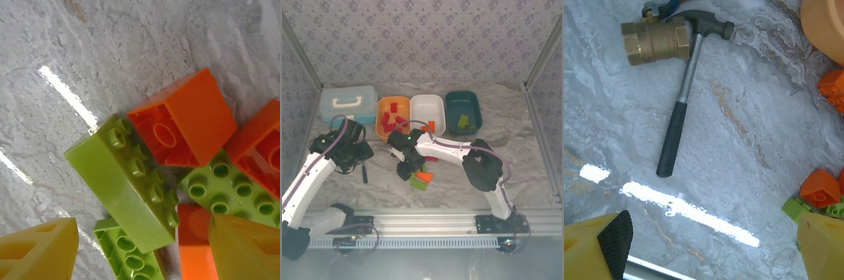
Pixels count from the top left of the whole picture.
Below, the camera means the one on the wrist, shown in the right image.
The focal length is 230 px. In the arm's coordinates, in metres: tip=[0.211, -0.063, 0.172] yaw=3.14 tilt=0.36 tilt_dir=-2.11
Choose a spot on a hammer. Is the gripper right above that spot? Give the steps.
Hammer: at (679, 99)
Spot straight below the gripper: (684, 152)
Offset right in the image: about -0.005 m
Offset up in the image: about 0.057 m
Image right, in the arm's axes = (cos(yaw), sin(yaw)) = (cos(3.14), sin(3.14)) = (-1.000, 0.002)
Image up, in the arm's axes = (-sin(yaw), cos(yaw)) = (-0.002, -1.000)
Move = offset right * image right + offset up * image up = -0.005 * (-1.000, 0.002) + 0.057 * (-0.002, -1.000) = (0.005, -0.057) m
Target = tip + move = (0.211, -0.063) + (0.005, -0.057) = (0.216, -0.120) m
Distance to move = sqrt(0.005^2 + (-0.057)^2) = 0.057 m
Lined up (within 0.02 m)? 0.057 >= 0.02, so no
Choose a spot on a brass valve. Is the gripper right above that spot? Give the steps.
Brass valve: at (653, 41)
Spot straight below the gripper: (684, 152)
Offset right in the image: about -0.027 m
Offset up in the image: about 0.106 m
Image right, in the arm's axes = (cos(yaw), sin(yaw)) = (cos(3.14), sin(3.14)) = (-1.000, 0.002)
Image up, in the arm's axes = (-sin(yaw), cos(yaw)) = (-0.002, -1.000)
Move = offset right * image right + offset up * image up = -0.027 * (-1.000, 0.002) + 0.106 * (-0.002, -1.000) = (0.027, -0.106) m
Target = tip + move = (0.211, -0.063) + (0.027, -0.106) = (0.238, -0.169) m
Distance to move = sqrt(0.027^2 + (-0.106)^2) = 0.109 m
Lined up (within 0.02 m)? 0.109 >= 0.02, so no
